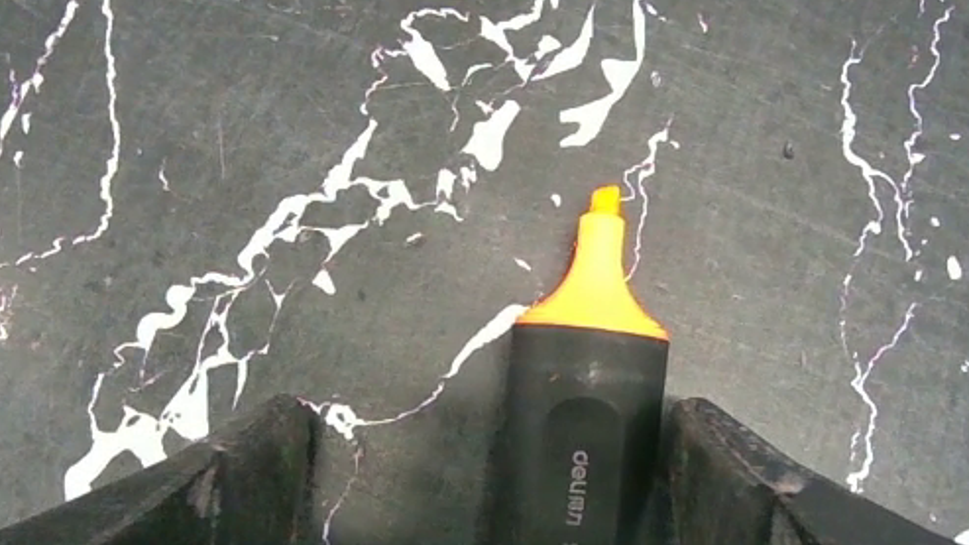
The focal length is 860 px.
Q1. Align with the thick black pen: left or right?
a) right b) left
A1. a) right

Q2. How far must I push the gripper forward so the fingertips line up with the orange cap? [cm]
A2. 1.1 centimeters

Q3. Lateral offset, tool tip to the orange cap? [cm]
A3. 1.9 centimeters to the right

